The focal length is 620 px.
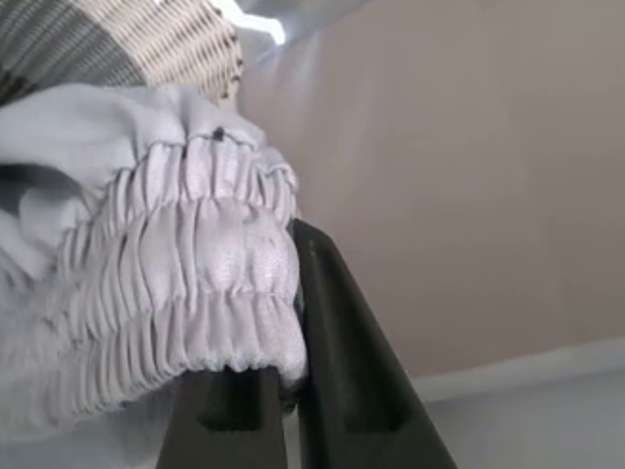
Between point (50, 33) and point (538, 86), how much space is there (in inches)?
30.69

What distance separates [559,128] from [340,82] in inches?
18.40

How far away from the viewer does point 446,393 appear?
1020 millimetres

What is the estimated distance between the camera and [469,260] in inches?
42.52

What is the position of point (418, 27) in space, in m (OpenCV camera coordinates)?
(0.202, -0.405, 1.261)

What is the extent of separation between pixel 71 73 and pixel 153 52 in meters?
0.126

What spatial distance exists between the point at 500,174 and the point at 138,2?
654 mm

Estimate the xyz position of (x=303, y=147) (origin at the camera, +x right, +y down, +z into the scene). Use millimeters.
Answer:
(-22, -187, 1350)

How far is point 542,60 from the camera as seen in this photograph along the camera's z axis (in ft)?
3.609

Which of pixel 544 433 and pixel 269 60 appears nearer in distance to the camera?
pixel 544 433

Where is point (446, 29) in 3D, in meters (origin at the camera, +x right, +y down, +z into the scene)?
(0.248, -0.386, 1.223)

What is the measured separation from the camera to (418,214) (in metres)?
1.163

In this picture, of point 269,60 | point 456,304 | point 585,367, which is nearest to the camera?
point 585,367

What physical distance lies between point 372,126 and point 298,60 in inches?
11.21

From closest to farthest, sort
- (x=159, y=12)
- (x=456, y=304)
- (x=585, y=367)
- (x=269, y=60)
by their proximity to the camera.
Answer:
(x=159, y=12)
(x=585, y=367)
(x=456, y=304)
(x=269, y=60)

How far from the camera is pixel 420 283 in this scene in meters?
1.126

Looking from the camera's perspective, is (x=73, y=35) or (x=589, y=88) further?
(x=589, y=88)

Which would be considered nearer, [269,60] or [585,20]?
[585,20]

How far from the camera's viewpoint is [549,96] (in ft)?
3.537

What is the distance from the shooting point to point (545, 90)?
1.082 m

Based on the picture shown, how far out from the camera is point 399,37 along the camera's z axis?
4.213 ft

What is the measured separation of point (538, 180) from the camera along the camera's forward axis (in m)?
1.051

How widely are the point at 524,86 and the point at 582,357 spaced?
0.463 metres
